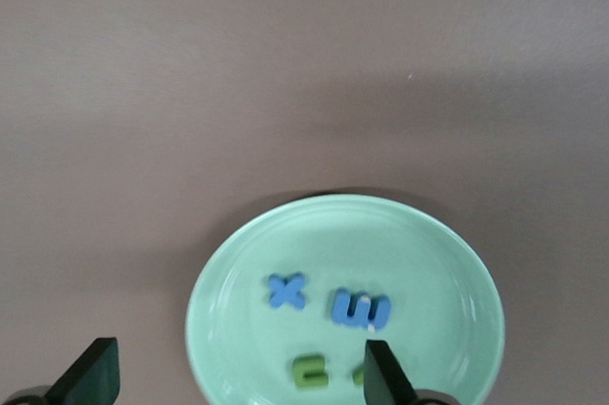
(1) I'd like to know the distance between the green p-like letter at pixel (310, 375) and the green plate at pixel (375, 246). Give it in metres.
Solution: About 0.106 metres apart.
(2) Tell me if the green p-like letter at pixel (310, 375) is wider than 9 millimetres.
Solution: Yes
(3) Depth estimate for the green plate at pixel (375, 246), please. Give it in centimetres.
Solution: 26.9 centimetres or so.
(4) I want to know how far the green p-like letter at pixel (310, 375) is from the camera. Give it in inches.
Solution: Its depth is about 11.7 inches.
